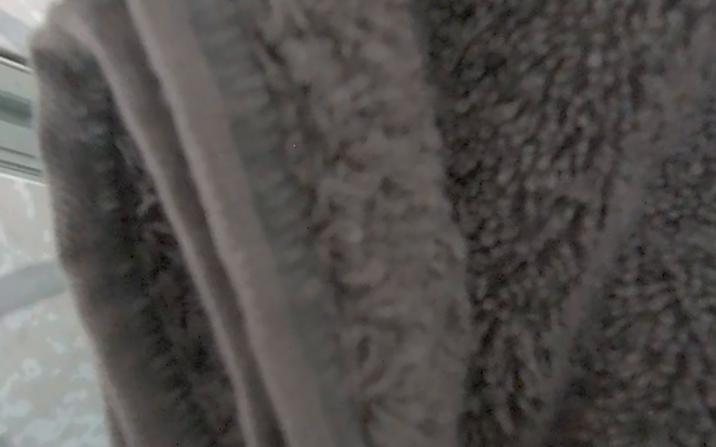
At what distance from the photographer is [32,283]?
24.2 centimetres

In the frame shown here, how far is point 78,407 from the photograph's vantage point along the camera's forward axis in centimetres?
24.8

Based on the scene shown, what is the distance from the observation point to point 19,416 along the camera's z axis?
23.1 cm

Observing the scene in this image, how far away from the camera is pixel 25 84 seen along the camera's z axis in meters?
0.222

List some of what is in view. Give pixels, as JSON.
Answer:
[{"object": "towel", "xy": [672, 280]}]

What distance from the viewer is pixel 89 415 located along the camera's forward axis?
251mm
